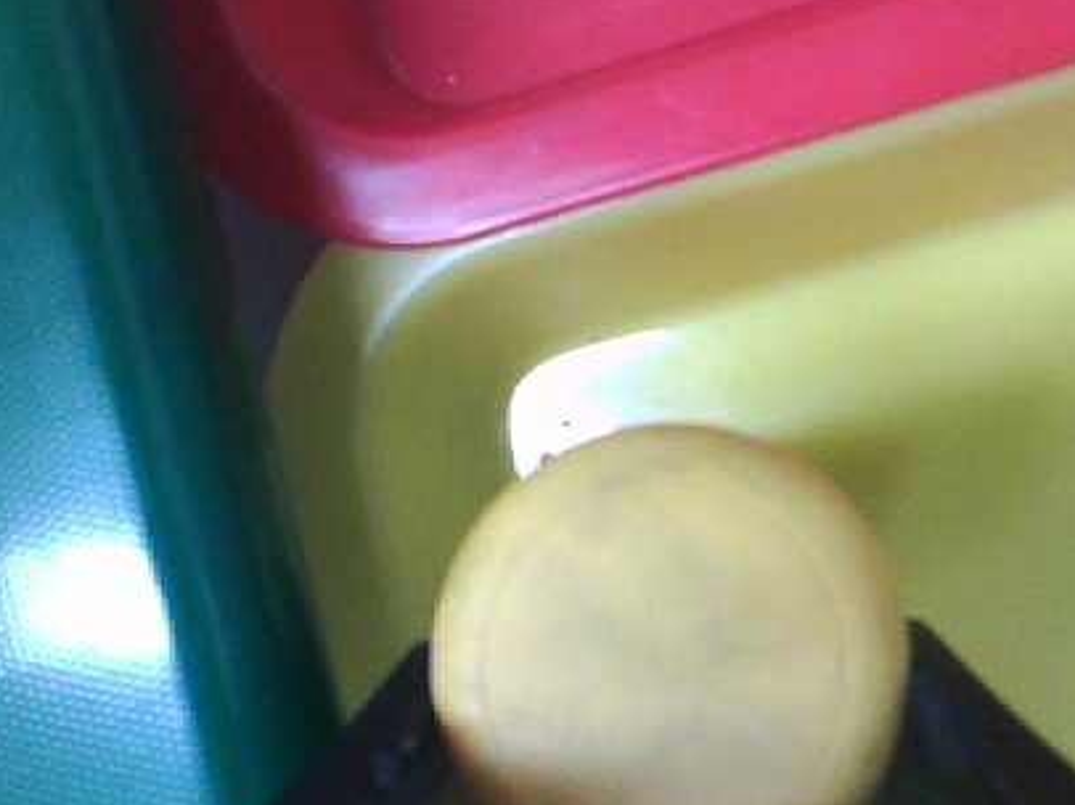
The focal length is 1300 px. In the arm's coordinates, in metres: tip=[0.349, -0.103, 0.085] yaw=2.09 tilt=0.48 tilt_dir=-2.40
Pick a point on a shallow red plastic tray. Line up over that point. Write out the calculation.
Shallow red plastic tray: at (480, 3)
Spot straight below the gripper: (690, 734)
Gap right in the picture: about -0.037 m
Gap up in the picture: about 0.097 m
Picture right, in the arm's axes = (cos(yaw), sin(yaw)) = (cos(2.09), sin(2.09)) = (-0.496, 0.868)
Picture up, in the arm's axes = (-sin(yaw), cos(yaw)) = (-0.868, -0.496)
Move = gap right * picture right + gap up * picture up = -0.037 * (-0.496, 0.868) + 0.097 * (-0.868, -0.496) = (-0.066, -0.080) m
Goal = tip + move = (0.349, -0.103) + (-0.066, -0.080) = (0.283, -0.183) m
Distance to move = sqrt((-0.066)^2 + (-0.080)^2) = 0.104 m
Lined up before moving (within 0.02 m)? 0.104 >= 0.02, so no
